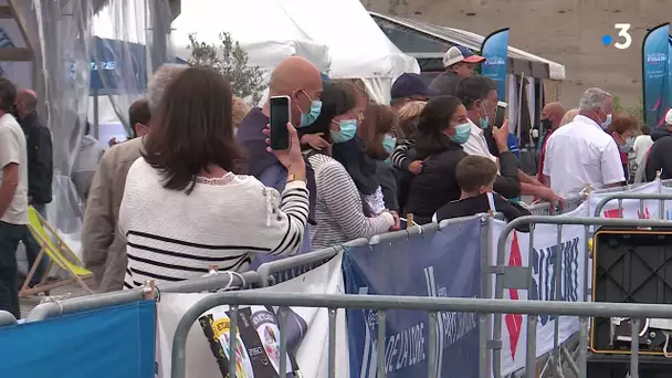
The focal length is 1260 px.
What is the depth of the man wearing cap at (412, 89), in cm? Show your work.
Endpoints: (390, 92), (429, 92)
Real size: about 28.6 cm
Size in pixels = 429 - 390 = 39 px
Distance from the camera = focal length * real size / size in pixels = 1260 * 28.6 / 39 = 924.0 cm
